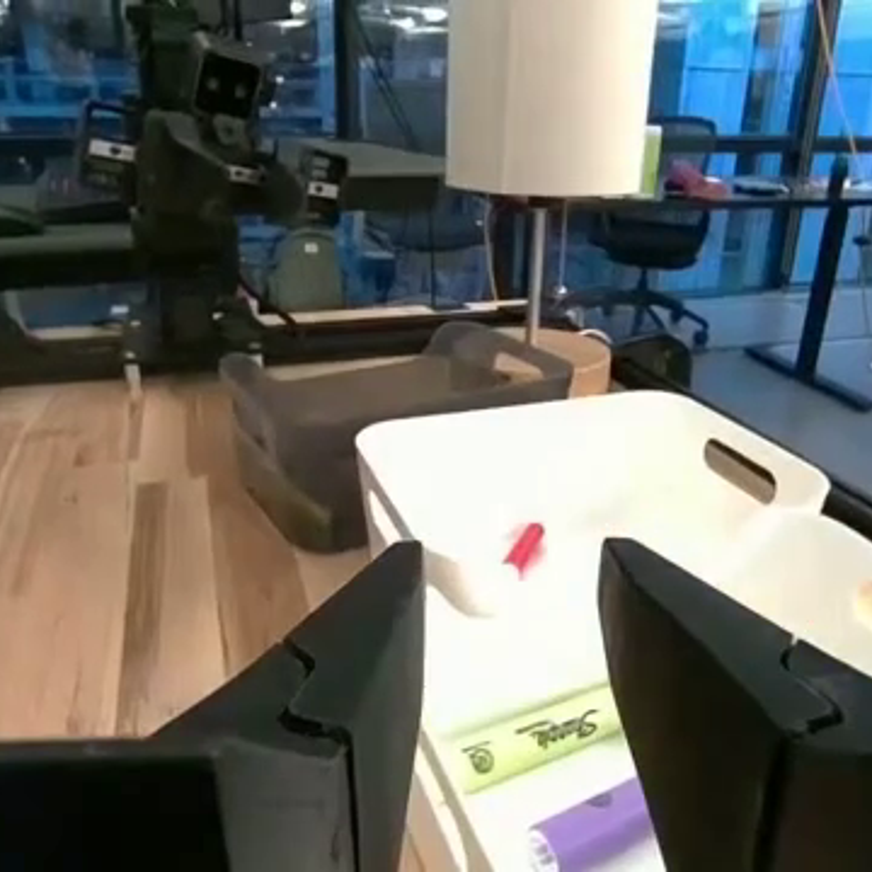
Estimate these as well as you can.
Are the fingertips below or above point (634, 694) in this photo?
above
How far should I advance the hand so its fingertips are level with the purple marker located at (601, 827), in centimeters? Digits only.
8.1
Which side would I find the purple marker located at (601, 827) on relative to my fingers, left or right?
right
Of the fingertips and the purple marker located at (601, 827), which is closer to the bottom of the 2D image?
the purple marker located at (601, 827)
